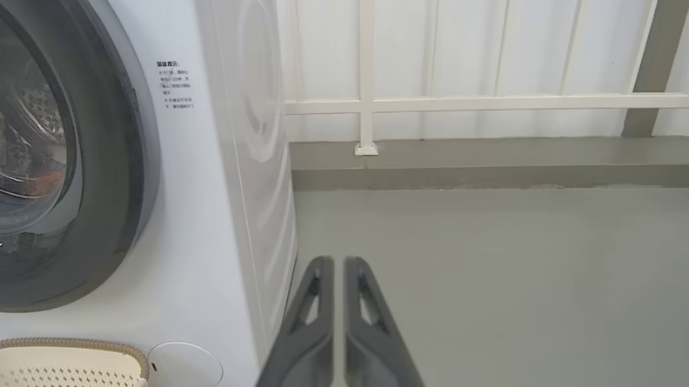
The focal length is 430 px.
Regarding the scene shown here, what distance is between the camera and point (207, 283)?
0.501 m

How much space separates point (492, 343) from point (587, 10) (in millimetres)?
905

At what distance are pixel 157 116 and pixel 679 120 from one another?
4.688 feet

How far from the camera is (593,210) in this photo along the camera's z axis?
109.1cm

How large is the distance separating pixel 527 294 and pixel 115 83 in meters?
0.753

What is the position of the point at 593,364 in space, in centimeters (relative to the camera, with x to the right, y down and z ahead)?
(37.7, 26.0, 65.3)

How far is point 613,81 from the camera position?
3.923ft

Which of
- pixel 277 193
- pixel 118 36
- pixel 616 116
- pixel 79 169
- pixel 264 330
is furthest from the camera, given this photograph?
pixel 616 116

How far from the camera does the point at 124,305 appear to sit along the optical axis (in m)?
0.522

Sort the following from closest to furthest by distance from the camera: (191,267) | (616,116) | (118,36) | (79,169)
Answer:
(118,36) < (79,169) < (191,267) < (616,116)

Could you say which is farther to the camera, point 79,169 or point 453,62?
point 453,62

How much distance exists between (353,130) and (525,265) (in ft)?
2.025

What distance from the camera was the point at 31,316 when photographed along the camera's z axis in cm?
53.6

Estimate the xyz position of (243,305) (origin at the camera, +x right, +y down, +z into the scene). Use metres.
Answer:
(-0.124, 0.138, 0.514)

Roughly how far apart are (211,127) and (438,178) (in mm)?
881

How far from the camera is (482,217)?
1.074 meters

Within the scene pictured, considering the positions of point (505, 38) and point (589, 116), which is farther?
point (589, 116)

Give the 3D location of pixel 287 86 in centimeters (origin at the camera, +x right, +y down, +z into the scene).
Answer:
(-16.1, -30.0, 119.6)

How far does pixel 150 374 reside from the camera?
1.872ft

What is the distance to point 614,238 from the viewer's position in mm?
971

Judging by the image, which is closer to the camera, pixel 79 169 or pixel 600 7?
pixel 79 169

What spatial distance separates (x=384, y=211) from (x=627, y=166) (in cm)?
68.0

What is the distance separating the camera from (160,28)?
37.7 centimetres
